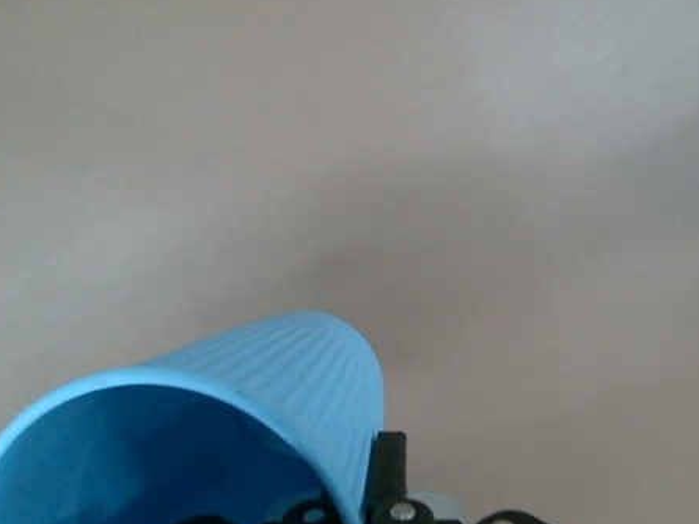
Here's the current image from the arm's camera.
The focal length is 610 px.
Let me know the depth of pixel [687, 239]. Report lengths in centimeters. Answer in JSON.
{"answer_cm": 38.5}
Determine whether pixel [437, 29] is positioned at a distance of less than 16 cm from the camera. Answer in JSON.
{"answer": false}
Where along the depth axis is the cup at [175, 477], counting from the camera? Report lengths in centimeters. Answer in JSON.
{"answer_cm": 19.0}
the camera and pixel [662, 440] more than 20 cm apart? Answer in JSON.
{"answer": true}
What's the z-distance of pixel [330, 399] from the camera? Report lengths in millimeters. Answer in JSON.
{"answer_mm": 153}
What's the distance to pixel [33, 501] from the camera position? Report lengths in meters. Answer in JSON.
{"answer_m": 0.146}
